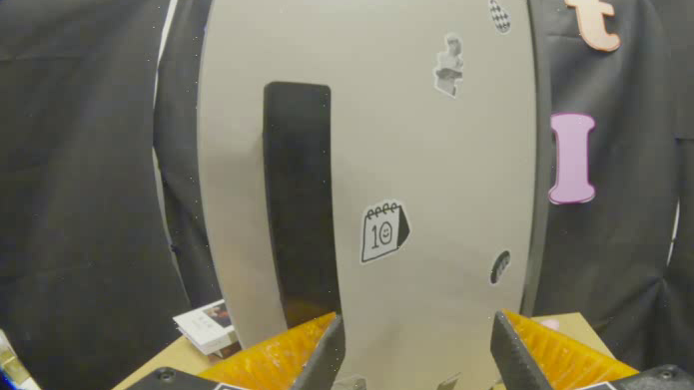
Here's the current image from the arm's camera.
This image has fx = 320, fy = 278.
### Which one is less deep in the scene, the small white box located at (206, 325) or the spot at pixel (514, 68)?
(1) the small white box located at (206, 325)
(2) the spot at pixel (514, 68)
(2)

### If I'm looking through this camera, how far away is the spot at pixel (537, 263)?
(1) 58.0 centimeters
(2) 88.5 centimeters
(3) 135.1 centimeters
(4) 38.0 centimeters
(4)

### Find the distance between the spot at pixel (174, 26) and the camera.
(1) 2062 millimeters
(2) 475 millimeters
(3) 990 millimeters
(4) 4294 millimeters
(3)

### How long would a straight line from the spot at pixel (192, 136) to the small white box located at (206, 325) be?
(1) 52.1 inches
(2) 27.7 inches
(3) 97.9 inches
(2)

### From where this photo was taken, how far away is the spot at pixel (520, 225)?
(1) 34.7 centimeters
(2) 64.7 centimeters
(1)

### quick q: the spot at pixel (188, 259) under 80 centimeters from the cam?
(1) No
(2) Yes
(1)

